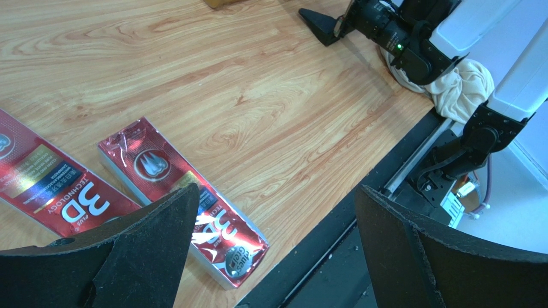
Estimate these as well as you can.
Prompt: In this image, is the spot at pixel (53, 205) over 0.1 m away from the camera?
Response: Yes

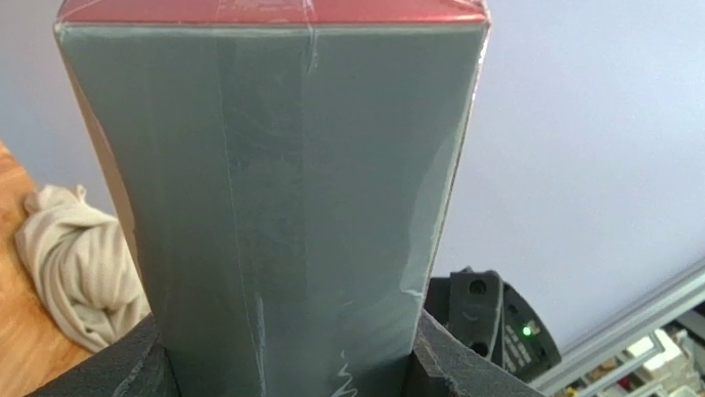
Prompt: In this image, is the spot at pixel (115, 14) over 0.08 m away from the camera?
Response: No

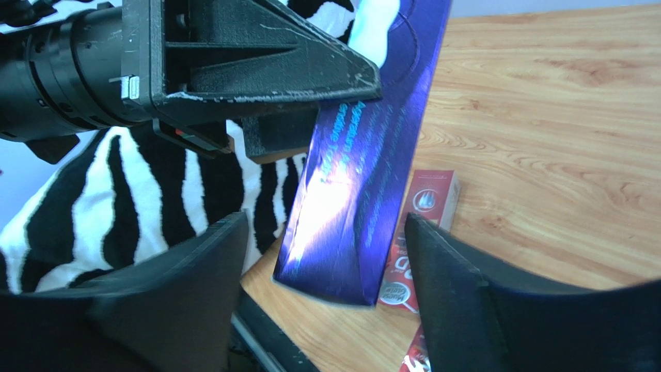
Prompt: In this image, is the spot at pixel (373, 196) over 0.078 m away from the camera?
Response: Yes

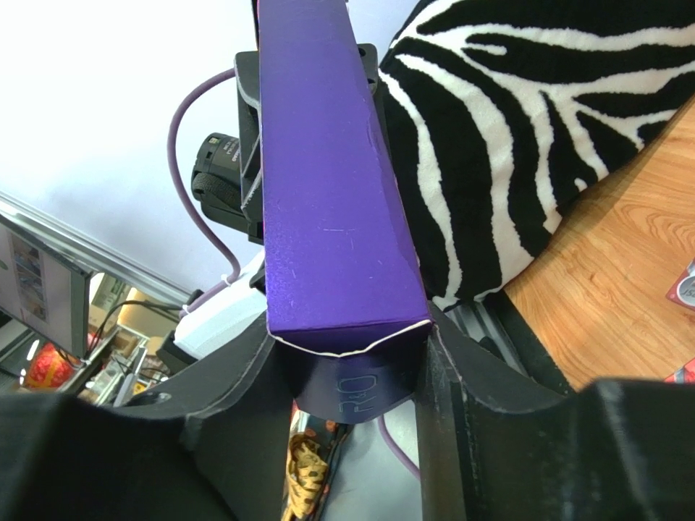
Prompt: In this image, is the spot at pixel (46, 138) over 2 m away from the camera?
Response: No

